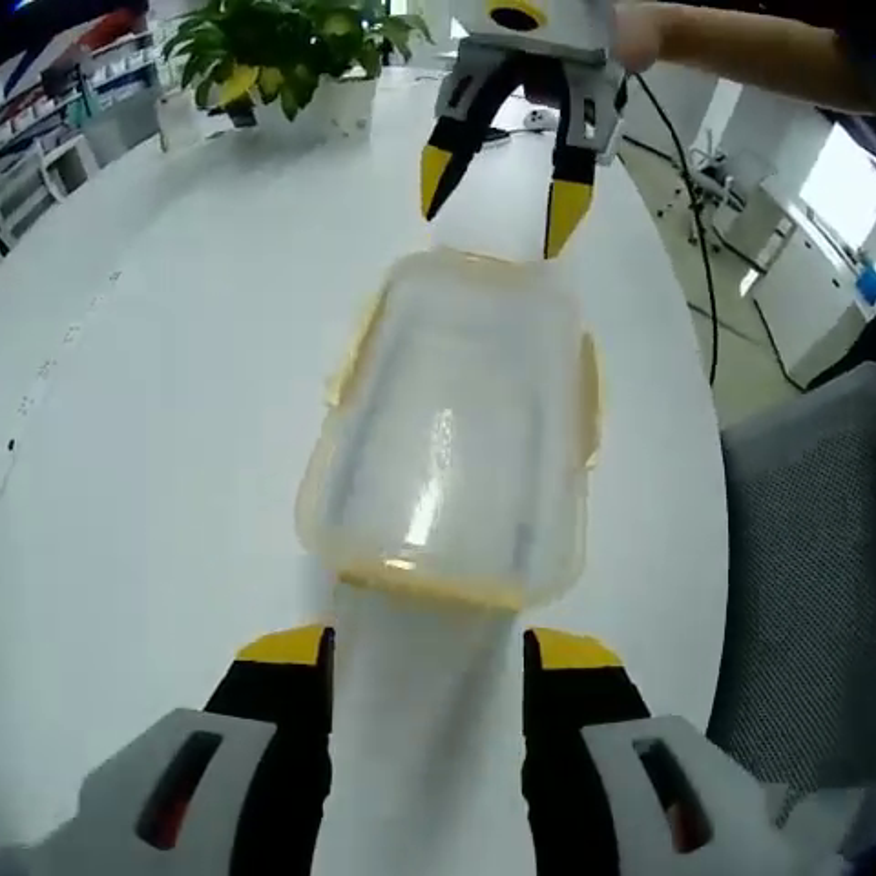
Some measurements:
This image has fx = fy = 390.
[request] Do you know how wide the container at [444, 488] is?
(A) 3 inches
(B) 7 inches
[reply] (B)
[request] What's the depth of the container at [444, 488] in this frame?
(A) 17 inches
(B) 8 inches
[reply] (B)
